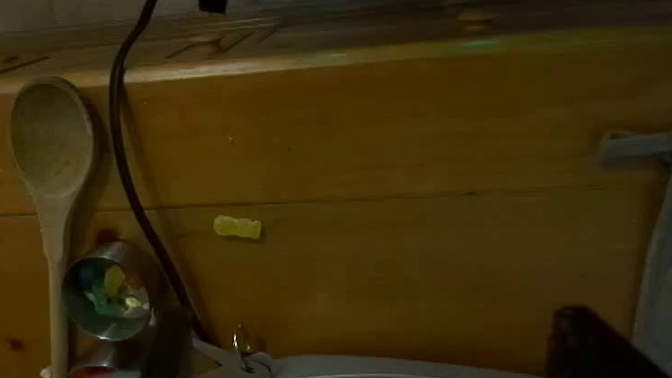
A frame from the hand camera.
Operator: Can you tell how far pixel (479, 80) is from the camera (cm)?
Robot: It's 38.2 cm away.
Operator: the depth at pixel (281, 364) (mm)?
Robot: Looks like 426 mm.
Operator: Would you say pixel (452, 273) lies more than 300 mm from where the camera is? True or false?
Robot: true
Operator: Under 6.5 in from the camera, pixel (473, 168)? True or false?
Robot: false
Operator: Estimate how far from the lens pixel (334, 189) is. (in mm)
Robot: I'd say 407 mm.
